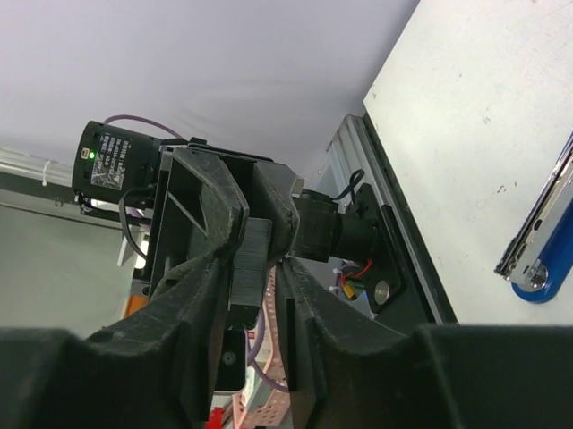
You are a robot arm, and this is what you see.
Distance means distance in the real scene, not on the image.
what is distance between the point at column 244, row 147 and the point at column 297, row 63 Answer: 0.20 meters
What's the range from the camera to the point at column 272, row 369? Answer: 0.59 meters
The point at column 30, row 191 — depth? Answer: 0.83 meters
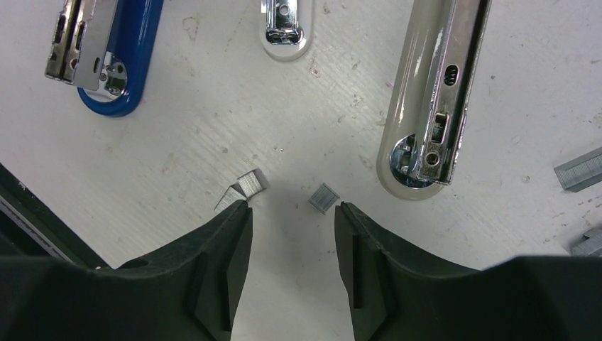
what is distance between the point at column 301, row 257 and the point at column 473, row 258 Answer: 0.09 meters
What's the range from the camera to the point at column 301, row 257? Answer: 0.18 meters
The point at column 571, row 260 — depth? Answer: 0.03 meters
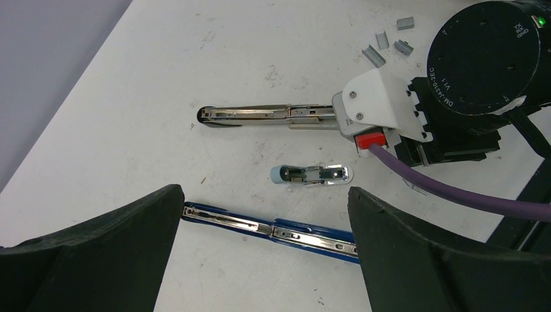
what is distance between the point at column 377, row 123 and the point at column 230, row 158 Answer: 0.26 meters
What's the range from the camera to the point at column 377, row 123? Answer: 0.21 meters
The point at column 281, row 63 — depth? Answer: 0.43 meters
